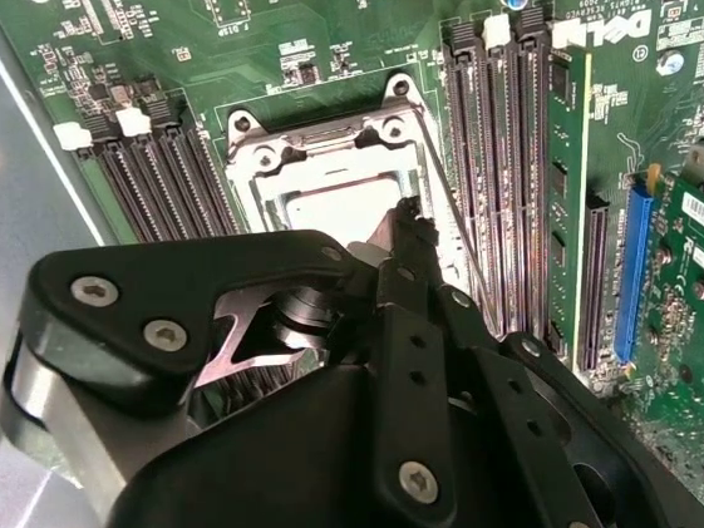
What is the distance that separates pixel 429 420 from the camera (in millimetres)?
76

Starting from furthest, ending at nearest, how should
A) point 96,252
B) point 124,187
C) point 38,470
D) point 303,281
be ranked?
1. point 124,187
2. point 38,470
3. point 303,281
4. point 96,252

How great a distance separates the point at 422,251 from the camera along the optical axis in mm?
136

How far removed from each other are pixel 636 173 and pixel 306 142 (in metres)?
0.128

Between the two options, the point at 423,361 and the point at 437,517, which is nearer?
the point at 437,517

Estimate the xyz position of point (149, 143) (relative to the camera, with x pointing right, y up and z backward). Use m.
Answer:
(-0.068, 0.041, -0.170)

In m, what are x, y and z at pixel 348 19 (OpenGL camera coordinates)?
(-0.001, 0.078, -0.158)

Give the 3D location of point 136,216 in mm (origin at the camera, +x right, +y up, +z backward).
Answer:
(-82, 18, -190)

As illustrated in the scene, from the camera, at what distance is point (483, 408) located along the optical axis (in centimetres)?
8.9

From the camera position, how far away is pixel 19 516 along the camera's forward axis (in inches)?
5.06

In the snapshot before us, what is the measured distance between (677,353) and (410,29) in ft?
0.514

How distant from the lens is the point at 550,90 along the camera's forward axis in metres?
0.164

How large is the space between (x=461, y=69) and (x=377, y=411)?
0.125 metres

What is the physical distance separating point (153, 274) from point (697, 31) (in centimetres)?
18.6

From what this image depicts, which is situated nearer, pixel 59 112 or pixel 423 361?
pixel 423 361

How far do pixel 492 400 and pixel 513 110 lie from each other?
0.392ft

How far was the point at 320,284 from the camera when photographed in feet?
0.373

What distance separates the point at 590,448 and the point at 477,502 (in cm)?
3.7

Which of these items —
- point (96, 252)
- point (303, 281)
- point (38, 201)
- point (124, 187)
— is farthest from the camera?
point (124, 187)

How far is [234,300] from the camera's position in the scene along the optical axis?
0.096 meters

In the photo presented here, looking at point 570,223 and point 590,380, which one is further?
point 590,380

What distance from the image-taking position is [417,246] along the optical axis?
137 mm

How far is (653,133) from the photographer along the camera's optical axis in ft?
0.596
